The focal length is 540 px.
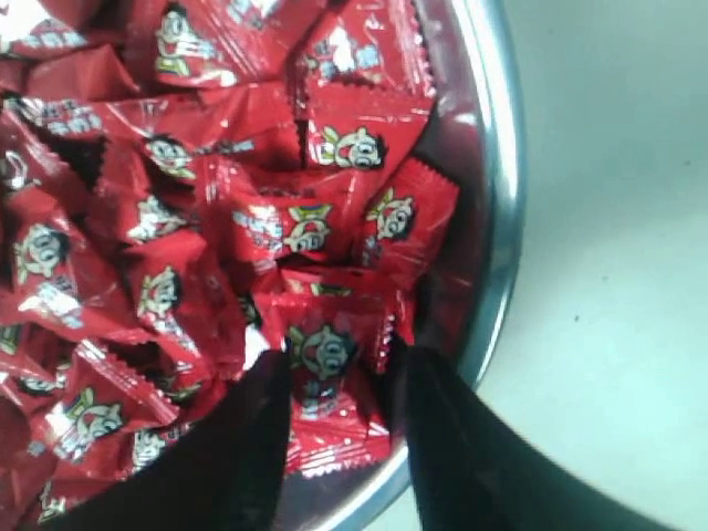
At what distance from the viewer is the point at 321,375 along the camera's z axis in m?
0.130

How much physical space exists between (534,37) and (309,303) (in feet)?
0.292

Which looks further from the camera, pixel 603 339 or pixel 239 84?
pixel 603 339

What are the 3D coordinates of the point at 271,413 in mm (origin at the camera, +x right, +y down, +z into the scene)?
(-14, 29, 93)

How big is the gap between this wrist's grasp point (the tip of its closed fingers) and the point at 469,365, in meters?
0.030

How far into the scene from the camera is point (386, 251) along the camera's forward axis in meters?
0.136

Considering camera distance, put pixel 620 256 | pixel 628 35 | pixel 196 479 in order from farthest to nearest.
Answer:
pixel 620 256 → pixel 628 35 → pixel 196 479

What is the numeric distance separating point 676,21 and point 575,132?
35 millimetres

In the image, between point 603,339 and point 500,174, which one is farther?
point 603,339

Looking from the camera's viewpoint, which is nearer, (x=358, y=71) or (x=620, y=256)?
(x=358, y=71)

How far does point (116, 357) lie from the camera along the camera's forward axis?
141mm

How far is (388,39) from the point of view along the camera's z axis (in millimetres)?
121

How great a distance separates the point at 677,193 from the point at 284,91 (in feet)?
0.376

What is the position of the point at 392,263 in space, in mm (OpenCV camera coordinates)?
(10, 5, 136)

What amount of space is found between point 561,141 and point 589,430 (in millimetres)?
100

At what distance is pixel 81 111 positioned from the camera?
0.128 metres

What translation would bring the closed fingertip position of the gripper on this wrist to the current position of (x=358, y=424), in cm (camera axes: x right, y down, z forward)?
(0.2, 1.5, 2.0)

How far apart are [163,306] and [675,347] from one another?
0.507 feet

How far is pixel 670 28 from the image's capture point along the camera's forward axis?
0.141 meters

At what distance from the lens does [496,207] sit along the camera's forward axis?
0.118m

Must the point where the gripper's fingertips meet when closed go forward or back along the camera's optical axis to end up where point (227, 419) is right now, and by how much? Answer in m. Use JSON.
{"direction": "back", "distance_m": 0.035}

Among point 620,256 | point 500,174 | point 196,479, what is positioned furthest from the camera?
point 620,256

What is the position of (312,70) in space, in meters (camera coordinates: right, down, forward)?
(-0.009, -0.040, 0.126)

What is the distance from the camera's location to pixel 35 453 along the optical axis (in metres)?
0.159

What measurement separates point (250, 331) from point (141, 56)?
0.073 m

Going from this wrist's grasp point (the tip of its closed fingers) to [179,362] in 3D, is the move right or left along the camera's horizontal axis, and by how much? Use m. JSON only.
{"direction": "left", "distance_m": 0.046}

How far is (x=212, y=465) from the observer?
0.239 ft
